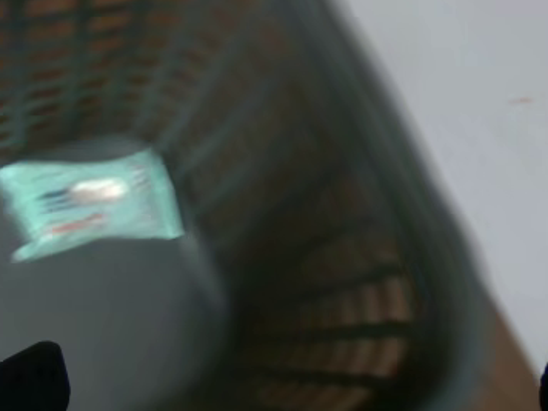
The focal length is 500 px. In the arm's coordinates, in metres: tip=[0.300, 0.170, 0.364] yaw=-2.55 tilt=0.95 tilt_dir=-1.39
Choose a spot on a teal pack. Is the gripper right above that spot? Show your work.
Teal pack: at (77, 203)
Going straight down, the gripper lands at: (73, 388)
Gap right in the picture ≈ -0.021 m
Gap up in the picture ≈ 0.137 m
Picture right, in the arm's axes = (cos(yaw), sin(yaw)) = (cos(-2.55), sin(-2.55)) = (-0.830, -0.558)
Picture up, in the arm's axes = (-sin(yaw), cos(yaw)) = (0.558, -0.830)
Move = gap right * picture right + gap up * picture up = -0.021 * (-0.830, -0.558) + 0.137 * (0.558, -0.830) = (0.094, -0.102) m
Target = tip + move = (0.300, 0.170) + (0.094, -0.102) = (0.394, 0.068) m
Length of the move = sqrt(0.094^2 + (-0.102)^2) = 0.139 m
Lined up (within 0.02 m)? 0.139 >= 0.02, so no
